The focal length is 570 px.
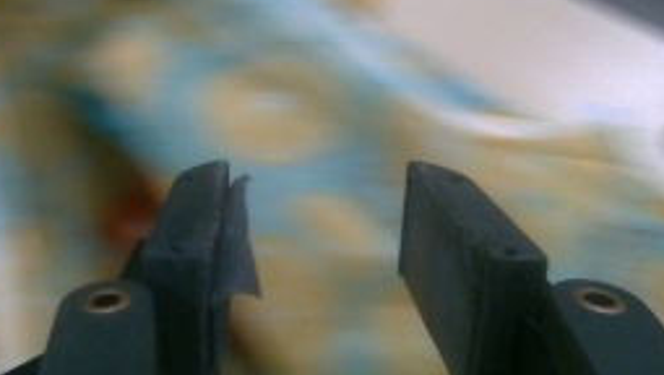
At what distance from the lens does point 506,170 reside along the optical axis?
10.26 inches

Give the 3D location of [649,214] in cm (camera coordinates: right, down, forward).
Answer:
(13.9, 1.2, 26.8)

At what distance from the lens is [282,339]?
0.218 metres

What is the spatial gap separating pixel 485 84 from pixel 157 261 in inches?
12.81

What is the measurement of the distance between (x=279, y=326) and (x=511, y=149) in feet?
0.436

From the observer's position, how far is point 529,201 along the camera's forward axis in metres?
0.254

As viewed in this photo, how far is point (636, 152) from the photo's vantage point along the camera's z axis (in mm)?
339

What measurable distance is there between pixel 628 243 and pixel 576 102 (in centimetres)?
13.2

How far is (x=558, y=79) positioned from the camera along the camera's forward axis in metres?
0.372

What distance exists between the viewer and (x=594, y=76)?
37.5 centimetres

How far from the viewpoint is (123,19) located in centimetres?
23.5

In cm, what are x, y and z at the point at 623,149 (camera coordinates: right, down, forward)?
(16.3, -2.2, 33.9)

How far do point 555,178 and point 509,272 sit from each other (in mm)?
206

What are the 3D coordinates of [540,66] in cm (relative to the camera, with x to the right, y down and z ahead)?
(13.2, -7.8, 37.8)

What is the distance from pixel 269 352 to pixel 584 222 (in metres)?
0.143

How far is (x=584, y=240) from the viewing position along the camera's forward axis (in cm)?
24.8

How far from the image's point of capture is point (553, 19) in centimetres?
40.9

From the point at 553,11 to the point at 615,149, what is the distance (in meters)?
0.128
